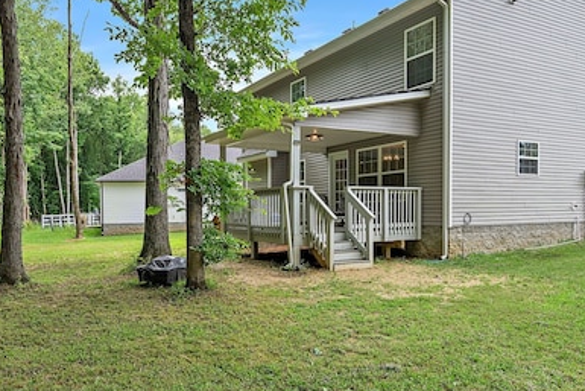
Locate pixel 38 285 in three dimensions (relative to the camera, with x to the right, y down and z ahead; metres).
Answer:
(-4.30, 1.51, 6.75)

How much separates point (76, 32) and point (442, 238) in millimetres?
18787

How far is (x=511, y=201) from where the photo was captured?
1114cm

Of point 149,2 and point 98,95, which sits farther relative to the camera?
point 98,95

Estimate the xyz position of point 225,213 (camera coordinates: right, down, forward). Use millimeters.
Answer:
(-975, 267, 6088)

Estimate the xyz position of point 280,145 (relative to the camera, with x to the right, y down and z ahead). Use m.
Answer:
(-0.41, -1.36, 12.17)

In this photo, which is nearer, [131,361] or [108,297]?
[131,361]

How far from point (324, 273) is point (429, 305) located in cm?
263

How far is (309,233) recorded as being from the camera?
9107mm

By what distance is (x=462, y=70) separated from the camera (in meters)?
10.4

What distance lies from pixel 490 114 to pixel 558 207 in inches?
130

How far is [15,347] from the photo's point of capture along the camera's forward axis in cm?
399

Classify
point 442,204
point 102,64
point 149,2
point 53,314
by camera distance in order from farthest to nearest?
point 102,64
point 442,204
point 149,2
point 53,314

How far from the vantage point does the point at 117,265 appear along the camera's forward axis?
910cm

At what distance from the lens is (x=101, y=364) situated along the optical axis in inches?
145

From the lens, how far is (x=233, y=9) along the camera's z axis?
651 cm

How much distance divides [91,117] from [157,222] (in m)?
30.4

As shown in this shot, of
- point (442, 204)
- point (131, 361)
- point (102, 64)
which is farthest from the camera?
point (102, 64)

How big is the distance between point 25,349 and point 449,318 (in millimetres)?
4760

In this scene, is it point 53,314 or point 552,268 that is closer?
point 53,314

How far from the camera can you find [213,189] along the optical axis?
6.06 m

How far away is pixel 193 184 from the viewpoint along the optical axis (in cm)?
605

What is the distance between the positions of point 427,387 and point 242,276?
5.06 metres
